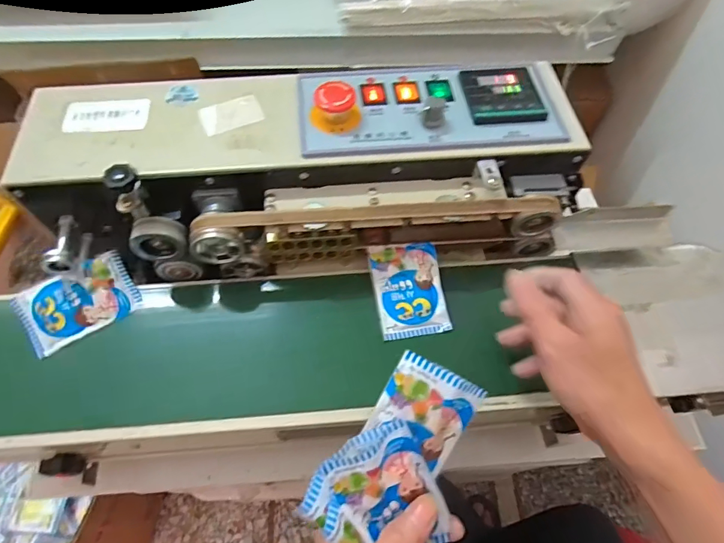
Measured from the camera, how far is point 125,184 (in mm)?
351

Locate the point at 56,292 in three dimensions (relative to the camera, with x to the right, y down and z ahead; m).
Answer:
(-0.296, 0.020, 0.400)

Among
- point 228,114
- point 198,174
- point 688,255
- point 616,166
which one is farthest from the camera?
point 616,166

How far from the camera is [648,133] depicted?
3.741ft

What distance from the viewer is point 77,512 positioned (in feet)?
2.282

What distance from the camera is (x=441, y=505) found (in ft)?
0.989

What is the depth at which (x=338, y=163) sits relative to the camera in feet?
1.323

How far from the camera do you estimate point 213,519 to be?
3.368 ft

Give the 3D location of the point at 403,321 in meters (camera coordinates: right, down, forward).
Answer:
(0.039, 0.048, 0.423)

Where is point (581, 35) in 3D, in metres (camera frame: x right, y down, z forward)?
(0.440, -0.479, 0.906)

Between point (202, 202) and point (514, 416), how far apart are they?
42.6cm

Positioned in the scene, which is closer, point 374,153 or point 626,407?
point 626,407

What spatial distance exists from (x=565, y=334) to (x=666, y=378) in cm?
18.3

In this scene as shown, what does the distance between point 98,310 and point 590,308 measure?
431 millimetres

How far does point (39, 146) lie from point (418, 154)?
13.81 inches

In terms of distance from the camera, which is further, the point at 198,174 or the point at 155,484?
the point at 155,484

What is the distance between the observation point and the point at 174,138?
0.405 metres

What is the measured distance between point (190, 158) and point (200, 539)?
98.5 cm

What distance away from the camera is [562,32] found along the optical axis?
91.0 cm

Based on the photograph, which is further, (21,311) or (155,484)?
(155,484)

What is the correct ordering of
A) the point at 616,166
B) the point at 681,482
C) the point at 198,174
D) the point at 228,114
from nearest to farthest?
the point at 681,482 < the point at 198,174 < the point at 228,114 < the point at 616,166

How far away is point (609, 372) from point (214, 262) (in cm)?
33.6

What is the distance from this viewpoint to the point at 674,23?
1.037 m
